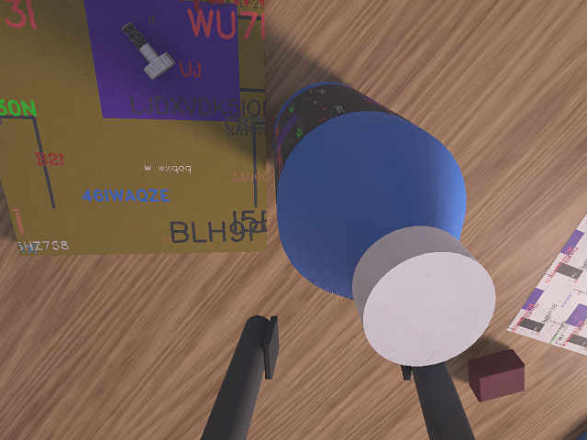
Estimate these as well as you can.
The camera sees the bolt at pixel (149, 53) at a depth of 20.8 cm.
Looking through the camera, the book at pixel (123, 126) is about 23.1 cm away.
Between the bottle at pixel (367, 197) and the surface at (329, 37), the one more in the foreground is the bottle at pixel (367, 197).
